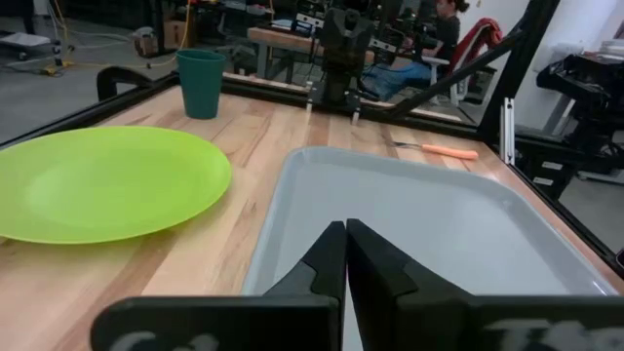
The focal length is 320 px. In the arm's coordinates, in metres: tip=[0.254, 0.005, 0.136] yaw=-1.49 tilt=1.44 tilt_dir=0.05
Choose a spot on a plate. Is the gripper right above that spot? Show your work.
Plate: at (102, 184)
Going straight down, the gripper lands: below the picture
Offset right in the picture ≈ -0.227 m
Offset up in the picture ≈ 0.221 m
Picture right, in the arm's axes = (cos(yaw), sin(yaw)) = (cos(-1.49), sin(-1.49)) = (0.081, -0.997)
Picture up, in the arm's axes = (-sin(yaw), cos(yaw)) = (0.997, 0.081)
Move = offset right * picture right + offset up * picture up = -0.227 * (0.081, -0.997) + 0.221 * (0.997, 0.081) = (0.202, 0.244) m
Goal = tip + move = (0.254, 0.005) + (0.202, 0.244) = (0.456, 0.249) m
Distance to move = sqrt(0.202^2 + 0.244^2) = 0.317 m
Lined up (within 0.02 m)? 0.317 >= 0.02, so no
